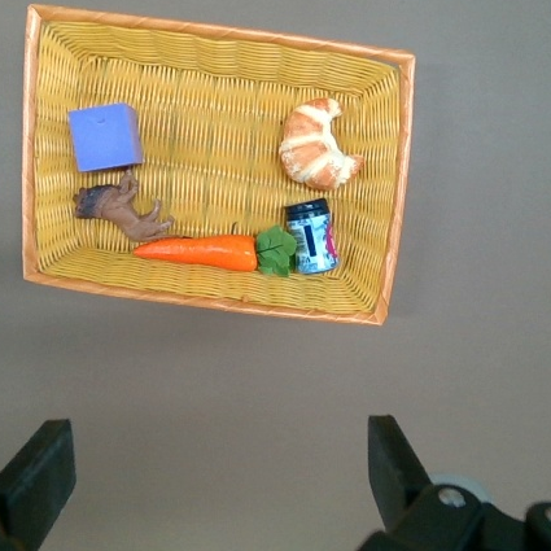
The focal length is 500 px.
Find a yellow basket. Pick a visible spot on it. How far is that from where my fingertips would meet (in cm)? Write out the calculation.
Where the fingertips would meet: pixel (223, 424), depth ≈ 16.4 cm
Yellow basket: pixel (214, 91), depth ≈ 55.6 cm
Ahead = object depth - fingertip depth = 55.6 - 16.4 = 39.2 cm
Right of the fingertips ≈ -3.5 cm
Down from the fingertips ≈ -22.7 cm
Distance = √(ahead² + right² + down²) = √(39.2² + (-3.5)² + (-22.7)²) = 45.4 cm
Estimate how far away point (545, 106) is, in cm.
56.1
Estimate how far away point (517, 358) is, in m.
0.596
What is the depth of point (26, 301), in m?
0.591
